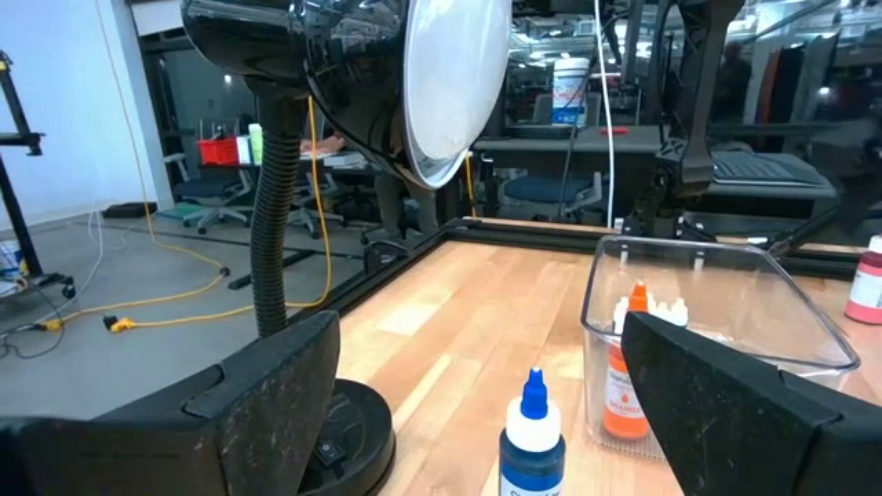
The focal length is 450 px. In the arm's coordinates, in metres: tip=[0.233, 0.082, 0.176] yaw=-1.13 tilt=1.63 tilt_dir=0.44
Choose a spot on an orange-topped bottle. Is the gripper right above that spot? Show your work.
Orange-topped bottle: at (626, 425)
Spot straight below the gripper: below the image
Gap right in the image ≈ 0.115 m
Gap up in the image ≈ 0.165 m
Image right, in the arm's axes = (cos(yaw), sin(yaw)) = (cos(-1.13), sin(-1.13)) = (0.427, -0.904)
Image up, in the arm's axes = (-sin(yaw), cos(yaw)) = (0.904, 0.427)
Move = gap right · image right + gap up · image up = 0.115 · (0.427, -0.904) + 0.165 · (0.904, 0.427) = (0.198, -0.034) m
Goal = tip + move = (0.233, 0.082) + (0.198, -0.034) = (0.431, 0.048) m
Distance to move = √(0.198² + (-0.034)²) = 0.201 m
Lined up (within 0.02 m)? 0.201 ≥ 0.02, so no
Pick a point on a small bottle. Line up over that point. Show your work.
Small bottle: at (531, 440)
Spot straight below the gripper: below the image
Gap right in the image ≈ 0.030 m
Gap up in the image ≈ 0.081 m
Image right, in the arm's axes = (cos(yaw), sin(yaw)) = (cos(-1.13), sin(-1.13)) = (0.427, -0.904)
Image up, in the arm's axes = (-sin(yaw), cos(yaw)) = (0.904, 0.427)
Move = gap right · image right + gap up · image up = 0.030 · (0.427, -0.904) + 0.081 · (0.904, 0.427) = (0.086, 0.007) m
Goal = tip + move = (0.233, 0.082) + (0.086, 0.007) = (0.319, 0.089) m
Distance to move = √(0.086² + 0.007²) = 0.086 m
Lined up already (within 0.02 m)? 0.086 ≥ 0.02, so no
